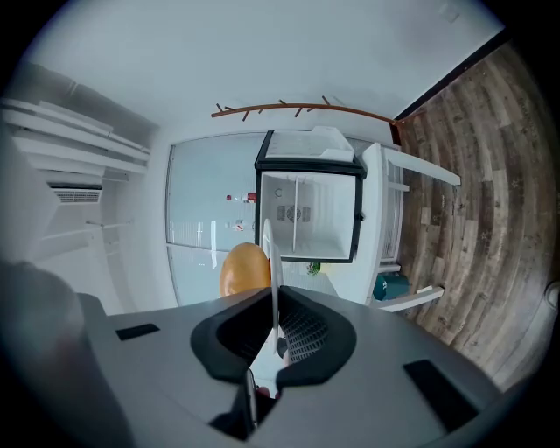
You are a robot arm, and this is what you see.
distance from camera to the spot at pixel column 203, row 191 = 1085 millimetres.
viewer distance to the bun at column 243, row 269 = 126 millimetres.
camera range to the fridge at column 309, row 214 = 743 millimetres.
